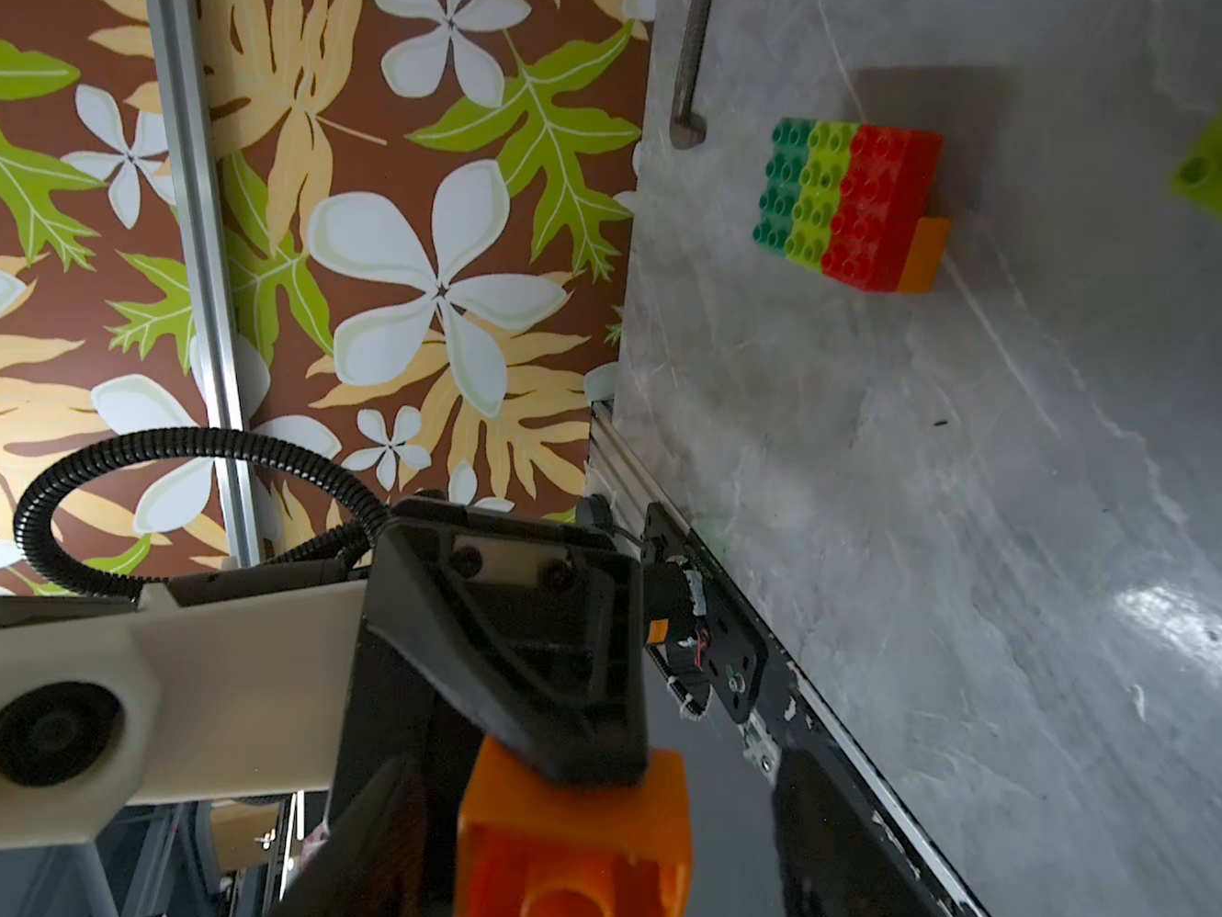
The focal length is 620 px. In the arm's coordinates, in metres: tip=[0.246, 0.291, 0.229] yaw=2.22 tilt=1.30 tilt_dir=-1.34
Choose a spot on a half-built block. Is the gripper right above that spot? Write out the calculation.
Half-built block: at (852, 202)
Spot straight below the gripper: (582, 793)
Offset right in the picture ≈ -0.155 m, ignoring height (the point only appears right of the landing spot because of the viewpoint)
Offset up in the picture ≈ 0.143 m
Picture right, in the arm's axes = (cos(yaw), sin(yaw)) = (cos(2.22), sin(2.22)) = (-0.605, 0.797)
Picture up, in the arm's axes = (-sin(yaw), cos(yaw)) = (-0.797, -0.605)
Move = offset right · picture right + offset up · picture up = -0.155 · (-0.605, 0.797) + 0.143 · (-0.797, -0.605) = (-0.020, -0.210) m
Goal = tip + move = (0.246, 0.291) + (-0.020, -0.210) = (0.226, 0.081) m
Length of the move = √((-0.020)² + (-0.210)²) = 0.211 m
Lined up (within 0.02 m)? 0.211 ≥ 0.02, so no
